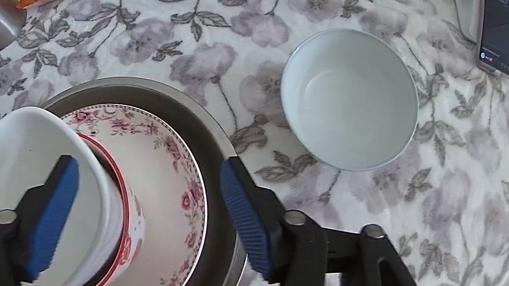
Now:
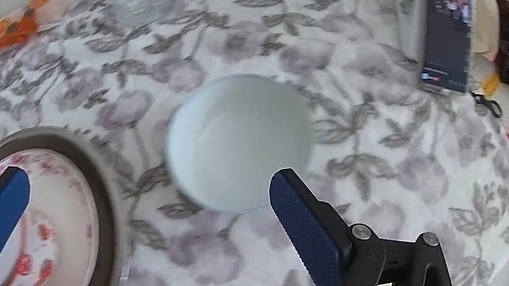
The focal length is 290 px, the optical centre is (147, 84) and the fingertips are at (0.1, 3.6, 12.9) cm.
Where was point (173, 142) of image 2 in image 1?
[286, 94]
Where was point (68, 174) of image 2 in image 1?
[155, 133]
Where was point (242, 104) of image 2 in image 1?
[345, 60]
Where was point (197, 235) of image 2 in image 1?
[299, 200]
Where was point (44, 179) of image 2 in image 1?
[118, 140]
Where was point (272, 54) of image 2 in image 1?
[353, 17]
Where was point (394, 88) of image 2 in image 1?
[459, 62]
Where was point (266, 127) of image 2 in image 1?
[366, 86]
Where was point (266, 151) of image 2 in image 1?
[372, 110]
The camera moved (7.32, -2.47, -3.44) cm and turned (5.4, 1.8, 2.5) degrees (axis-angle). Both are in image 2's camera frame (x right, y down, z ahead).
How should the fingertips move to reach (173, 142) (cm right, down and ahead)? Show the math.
Match in image 1: (286, 94)
Lens distortion: too large to triangulate
Estimated depth ≈ 22.6 cm
Right of the camera = (x - centre x) · depth / focal length = (173 - 147) · 22.6 / 290 = 2.0 cm
Down from the camera = (y - centre y) · depth / focal length = (142 - 84) · 22.6 / 290 = 4.5 cm
Offset = (right, down, depth) - fingertips = (2.0, 4.5, 22.6) - (0.1, 3.6, 12.9) = (1.9, 0.9, 9.7) cm
Would the fingertips close on that exact spot? no
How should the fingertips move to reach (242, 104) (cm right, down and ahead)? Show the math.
Match in image 1: (345, 60)
Lens distortion: too large to triangulate
Estimated depth ≈ 24.0 cm
Right of the camera ≈ 8.2 cm
Down from the camera ≈ 1.8 cm
Offset = (right, down, depth) - fingertips = (8.2, 1.8, 24.0) - (0.1, 3.6, 12.9) = (8.1, -1.8, 11.1) cm
Would the fingertips close on that exact spot? no
